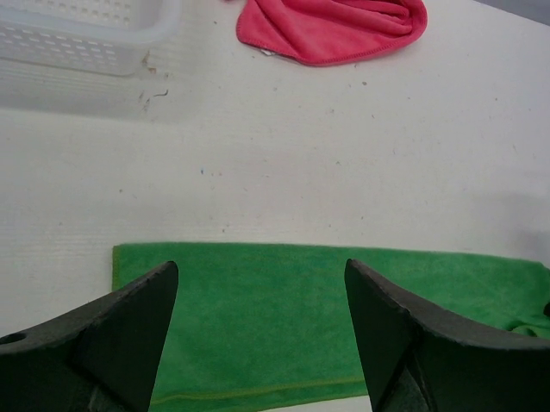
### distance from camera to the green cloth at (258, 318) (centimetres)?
31.9

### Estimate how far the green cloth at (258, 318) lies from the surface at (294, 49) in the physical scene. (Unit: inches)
12.4

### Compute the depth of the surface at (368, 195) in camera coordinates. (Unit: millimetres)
401

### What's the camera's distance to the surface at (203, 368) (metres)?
0.294

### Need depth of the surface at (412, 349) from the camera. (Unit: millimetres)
77

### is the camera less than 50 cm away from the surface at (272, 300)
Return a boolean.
True

